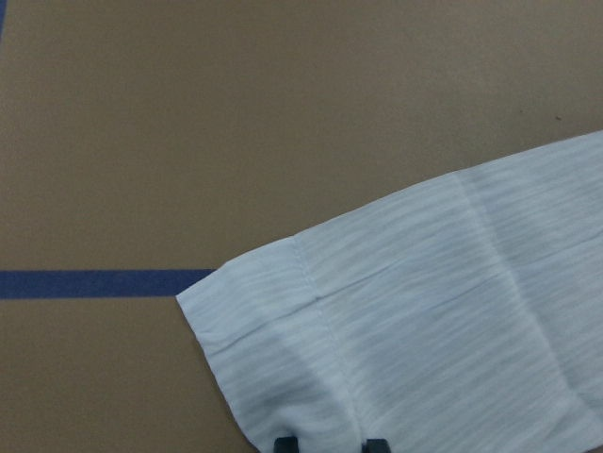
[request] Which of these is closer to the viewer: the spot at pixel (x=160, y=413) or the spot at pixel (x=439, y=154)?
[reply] The spot at pixel (x=160, y=413).
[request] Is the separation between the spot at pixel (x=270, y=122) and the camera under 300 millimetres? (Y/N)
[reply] Y.
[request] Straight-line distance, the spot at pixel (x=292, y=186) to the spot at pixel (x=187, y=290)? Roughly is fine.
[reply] 59 millimetres.
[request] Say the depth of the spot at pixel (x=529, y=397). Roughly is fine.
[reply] 174 millimetres.
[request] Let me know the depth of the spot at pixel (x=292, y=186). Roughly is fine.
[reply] 181 millimetres.
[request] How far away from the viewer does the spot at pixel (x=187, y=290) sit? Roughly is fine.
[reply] 162 millimetres.
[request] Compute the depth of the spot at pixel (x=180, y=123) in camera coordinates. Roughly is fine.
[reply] 180 millimetres.
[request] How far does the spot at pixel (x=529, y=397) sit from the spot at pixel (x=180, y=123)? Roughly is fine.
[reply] 178 millimetres.
